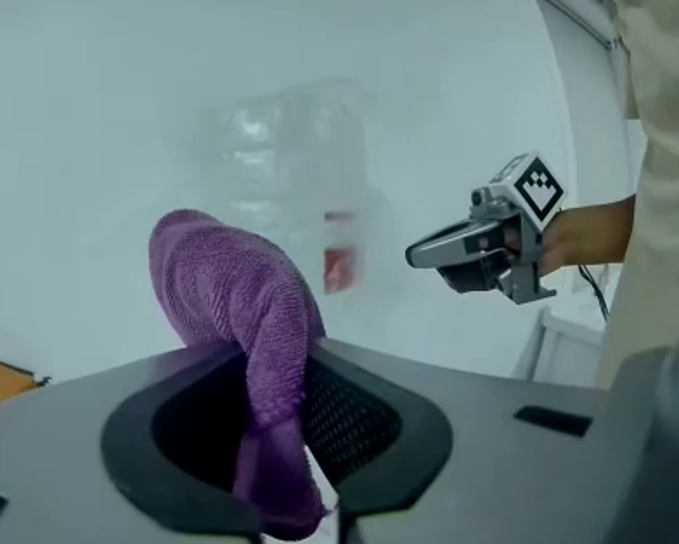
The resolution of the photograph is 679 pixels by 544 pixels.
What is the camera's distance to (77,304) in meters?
0.51

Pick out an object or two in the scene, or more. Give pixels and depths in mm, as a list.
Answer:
- purple cloth (241, 298): 99 mm

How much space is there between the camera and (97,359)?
554 mm

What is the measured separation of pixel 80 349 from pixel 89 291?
0.19 m

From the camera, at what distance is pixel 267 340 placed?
96 mm

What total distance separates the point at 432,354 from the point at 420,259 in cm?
58.6

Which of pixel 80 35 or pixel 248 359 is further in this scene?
pixel 80 35

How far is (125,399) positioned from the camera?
0.182ft

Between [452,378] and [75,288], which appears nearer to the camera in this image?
[452,378]

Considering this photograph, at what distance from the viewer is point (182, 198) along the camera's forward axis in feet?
1.75

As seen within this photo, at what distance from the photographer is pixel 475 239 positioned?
30.0cm

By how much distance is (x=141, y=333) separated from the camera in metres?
0.58

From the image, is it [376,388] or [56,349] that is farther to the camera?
[56,349]

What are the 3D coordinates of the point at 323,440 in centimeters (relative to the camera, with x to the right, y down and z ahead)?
(-0.4, 6.9, 10.4)

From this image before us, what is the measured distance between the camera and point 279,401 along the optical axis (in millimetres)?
96

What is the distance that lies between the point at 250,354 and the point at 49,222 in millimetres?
827

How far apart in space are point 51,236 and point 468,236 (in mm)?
935

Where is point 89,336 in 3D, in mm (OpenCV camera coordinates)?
(-671, 231, 535)
